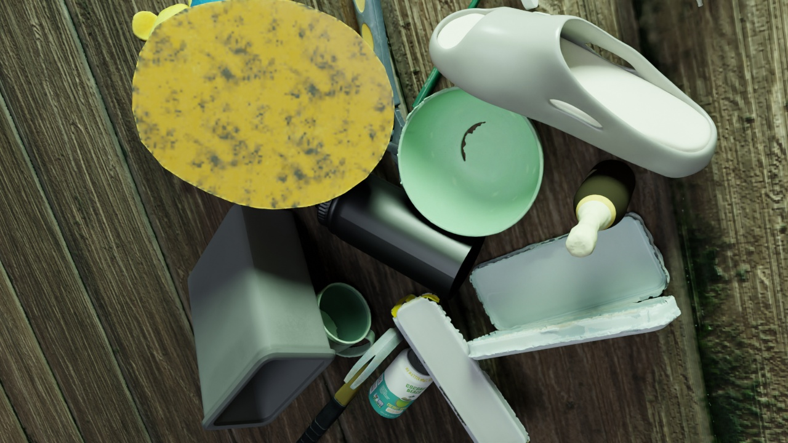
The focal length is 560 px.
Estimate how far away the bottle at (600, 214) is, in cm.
48.7
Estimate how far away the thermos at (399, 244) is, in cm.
64.9
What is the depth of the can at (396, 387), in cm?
74.0
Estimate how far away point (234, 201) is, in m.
0.768
